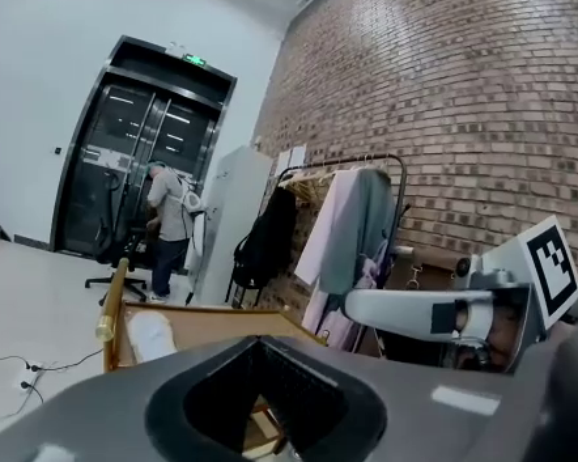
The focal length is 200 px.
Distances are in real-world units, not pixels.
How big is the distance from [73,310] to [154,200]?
1.148 meters

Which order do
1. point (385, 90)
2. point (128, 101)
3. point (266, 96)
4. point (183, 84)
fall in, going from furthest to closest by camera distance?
point (266, 96) > point (183, 84) > point (128, 101) > point (385, 90)

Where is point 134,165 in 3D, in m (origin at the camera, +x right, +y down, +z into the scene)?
(-2.094, -0.956, 2.163)

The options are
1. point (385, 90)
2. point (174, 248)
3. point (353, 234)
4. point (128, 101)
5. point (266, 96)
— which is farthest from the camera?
point (266, 96)

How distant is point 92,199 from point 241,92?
9.095 ft

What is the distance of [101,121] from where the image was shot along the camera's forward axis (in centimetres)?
178.0

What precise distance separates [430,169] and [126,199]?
320.8 cm

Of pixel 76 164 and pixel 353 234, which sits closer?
pixel 353 234

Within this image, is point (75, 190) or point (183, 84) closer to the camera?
point (75, 190)

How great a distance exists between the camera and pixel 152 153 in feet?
7.555

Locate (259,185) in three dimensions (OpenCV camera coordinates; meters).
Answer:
(-0.324, -0.522, 2.198)

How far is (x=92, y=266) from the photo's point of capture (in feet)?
5.499

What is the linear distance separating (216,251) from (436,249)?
72.60 inches

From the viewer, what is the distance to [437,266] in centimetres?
45.5

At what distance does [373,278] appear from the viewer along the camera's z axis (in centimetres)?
79.6

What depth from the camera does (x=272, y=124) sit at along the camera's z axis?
99.34 inches

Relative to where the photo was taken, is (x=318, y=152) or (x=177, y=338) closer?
(x=177, y=338)

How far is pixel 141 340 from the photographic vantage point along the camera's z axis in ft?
1.023

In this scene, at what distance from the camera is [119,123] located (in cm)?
194.9

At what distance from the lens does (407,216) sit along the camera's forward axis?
40.60 inches

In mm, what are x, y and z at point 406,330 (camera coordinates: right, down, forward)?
(77, 62, 113)

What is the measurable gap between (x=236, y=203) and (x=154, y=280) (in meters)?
1.158

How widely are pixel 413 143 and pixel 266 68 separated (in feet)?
10.637
